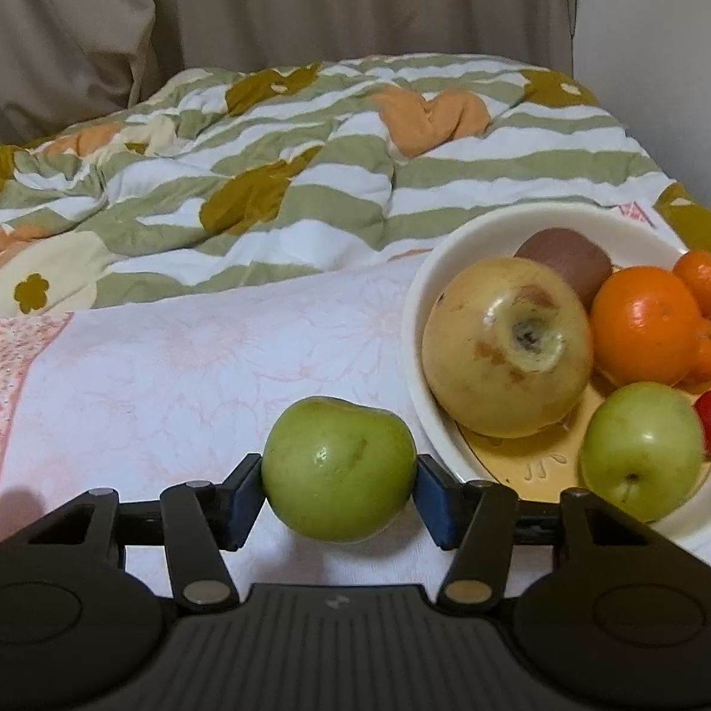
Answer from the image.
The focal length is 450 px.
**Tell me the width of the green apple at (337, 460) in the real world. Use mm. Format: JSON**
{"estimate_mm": 45}

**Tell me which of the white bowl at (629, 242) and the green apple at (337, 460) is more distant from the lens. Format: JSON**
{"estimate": "white bowl"}

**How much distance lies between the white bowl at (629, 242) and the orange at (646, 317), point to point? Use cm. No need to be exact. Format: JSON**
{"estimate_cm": 10}

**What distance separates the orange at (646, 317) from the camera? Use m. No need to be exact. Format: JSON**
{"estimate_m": 0.15}

